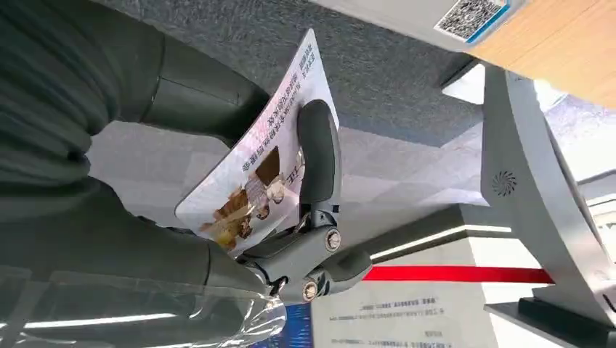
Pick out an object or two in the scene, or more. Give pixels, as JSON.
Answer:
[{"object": "printed card", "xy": [258, 170]}]

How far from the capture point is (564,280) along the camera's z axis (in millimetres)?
916
